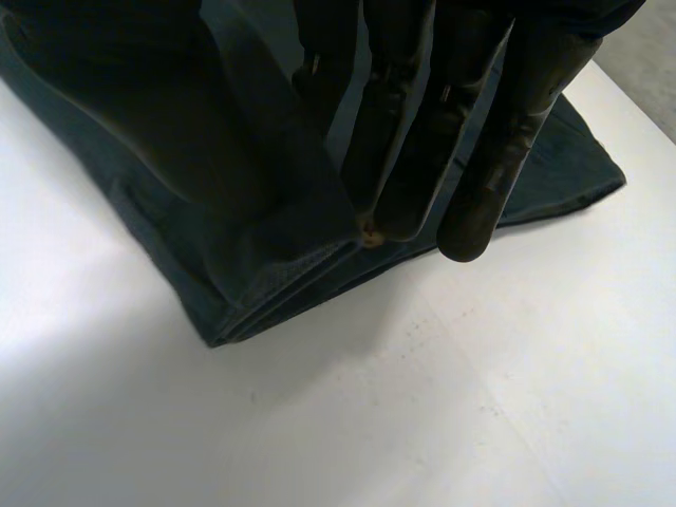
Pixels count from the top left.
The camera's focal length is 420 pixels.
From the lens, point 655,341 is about 0.281 m away.
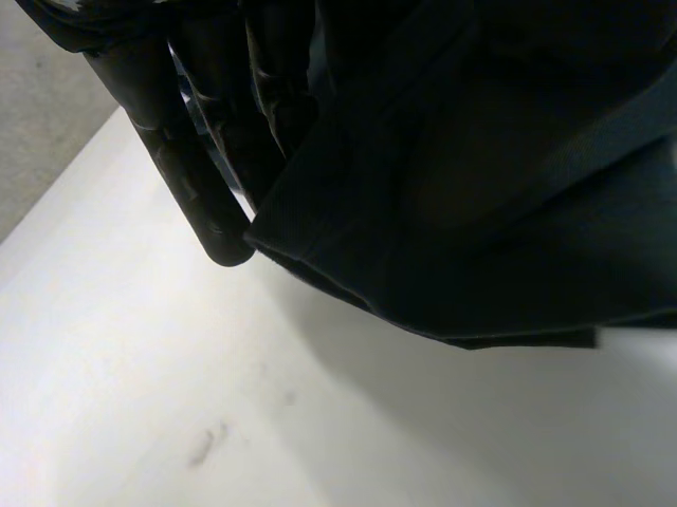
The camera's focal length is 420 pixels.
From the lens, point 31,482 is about 0.263 m away.
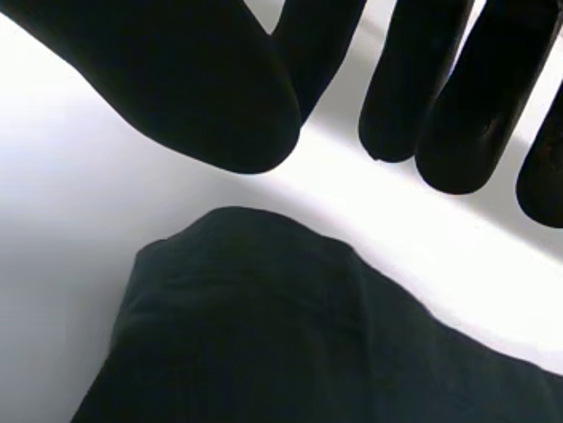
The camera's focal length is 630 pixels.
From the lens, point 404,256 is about 0.273 m away.
